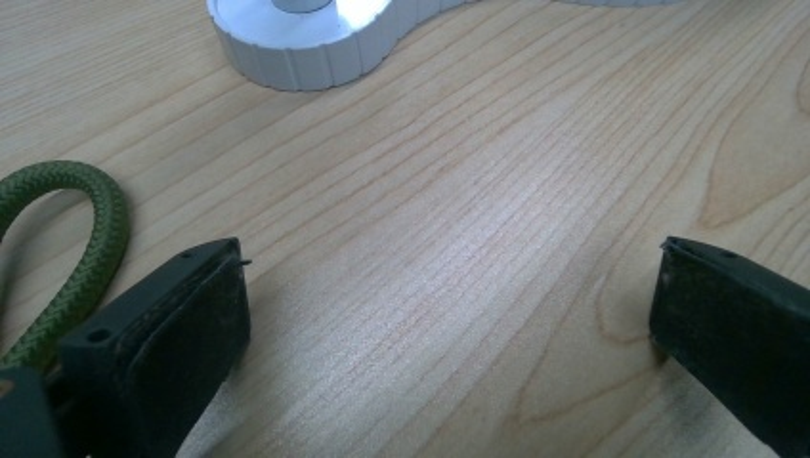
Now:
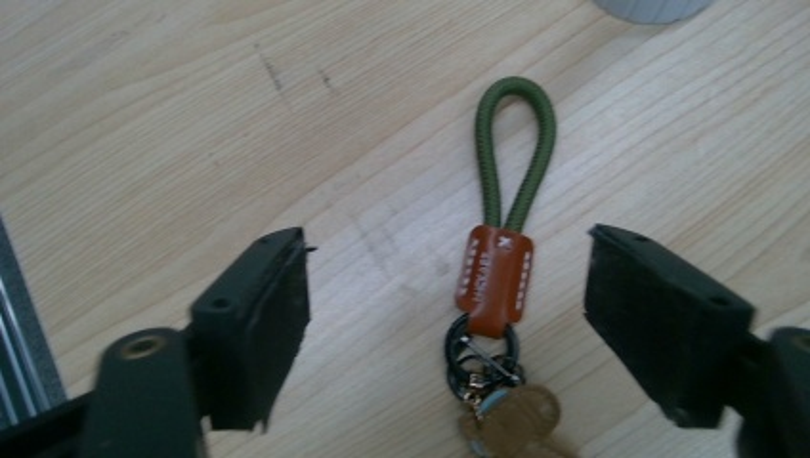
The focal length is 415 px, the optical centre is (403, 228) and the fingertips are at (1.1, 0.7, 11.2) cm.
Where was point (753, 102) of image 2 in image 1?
[426, 184]
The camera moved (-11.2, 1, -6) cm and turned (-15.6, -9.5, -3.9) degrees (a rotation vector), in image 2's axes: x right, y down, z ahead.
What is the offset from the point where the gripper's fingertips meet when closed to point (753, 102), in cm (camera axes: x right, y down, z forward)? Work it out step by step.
Match in image 1: (426, 184)
Lens distortion: small
Corrected for the turn = (426, 184) rotated by (15.6, 9.5, 3.9) degrees = (508, 65)
Shift in x = 508 − 753 = -245 px
Pixels from centre = 508 − 403 = 105 px
Depth = (focal length × move right − pixels from centre × move ahead) / shift = (415 × (-11.2) − 105 × (-6)) / (-245) = (-4648 − (-630)) / (-245) = -4018 / (-245) = 16.4 cm
Right of the camera ≈ 14.0 cm
Down from the camera ≈ -5.1 cm
Offset = (right, down, depth) − fingertips = (14.0, -5.1, 16.4) − (1.1, 0.7, 11.2) = (12.9, -5.8, 5.2) cm
Between the fingers? no
